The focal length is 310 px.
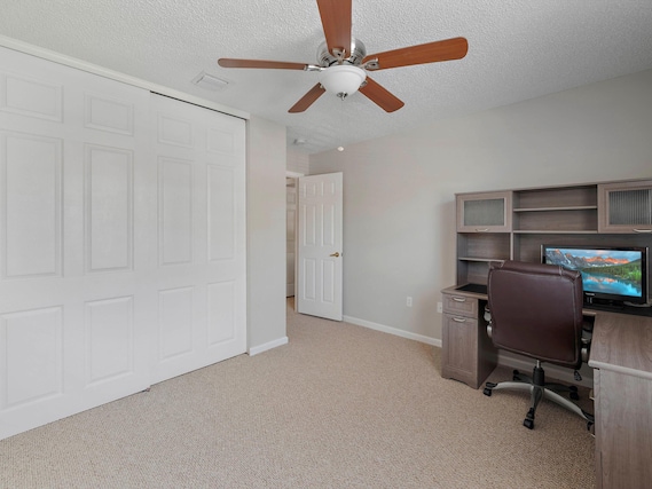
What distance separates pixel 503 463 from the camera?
1.65 meters

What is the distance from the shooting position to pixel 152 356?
259cm

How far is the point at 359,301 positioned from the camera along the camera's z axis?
4136 millimetres

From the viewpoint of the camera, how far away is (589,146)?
2404mm

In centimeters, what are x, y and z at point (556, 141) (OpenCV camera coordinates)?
(198, -89, 256)

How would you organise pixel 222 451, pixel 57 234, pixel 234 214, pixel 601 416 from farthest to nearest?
pixel 234 214 > pixel 57 234 > pixel 222 451 > pixel 601 416

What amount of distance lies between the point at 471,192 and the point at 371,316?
2.03 meters

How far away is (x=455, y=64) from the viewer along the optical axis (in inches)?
84.4

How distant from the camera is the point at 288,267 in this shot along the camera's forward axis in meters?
6.05

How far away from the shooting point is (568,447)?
1.75m

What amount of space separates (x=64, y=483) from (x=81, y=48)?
251 centimetres

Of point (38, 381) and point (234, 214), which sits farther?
point (234, 214)

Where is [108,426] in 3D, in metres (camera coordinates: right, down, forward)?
(-1.40, 1.18, 2.06)

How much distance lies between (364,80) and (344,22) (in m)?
0.44

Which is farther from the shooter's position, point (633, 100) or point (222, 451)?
point (633, 100)

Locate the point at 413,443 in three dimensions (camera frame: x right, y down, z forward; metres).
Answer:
(0.53, 1.20, 1.83)

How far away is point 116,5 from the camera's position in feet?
5.44

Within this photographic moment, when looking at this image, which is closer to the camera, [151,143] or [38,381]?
[38,381]

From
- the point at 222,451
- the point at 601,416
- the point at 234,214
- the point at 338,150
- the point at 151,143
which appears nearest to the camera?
the point at 601,416

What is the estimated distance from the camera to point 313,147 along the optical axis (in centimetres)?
429

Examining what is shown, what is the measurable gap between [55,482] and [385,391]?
6.59 feet

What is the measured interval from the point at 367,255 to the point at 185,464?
113 inches

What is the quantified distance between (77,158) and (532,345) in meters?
3.31
